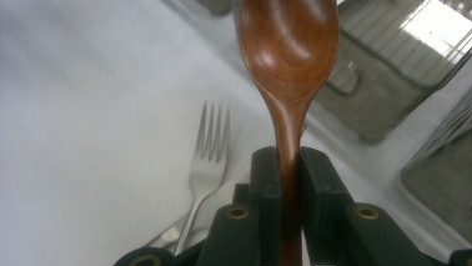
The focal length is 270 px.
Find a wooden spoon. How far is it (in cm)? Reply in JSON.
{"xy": [287, 29], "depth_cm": 8.8}
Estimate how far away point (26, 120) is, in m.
0.212
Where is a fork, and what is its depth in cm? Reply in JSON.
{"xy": [209, 162], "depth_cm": 19.7}
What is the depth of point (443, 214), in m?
0.172
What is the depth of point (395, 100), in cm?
14.7
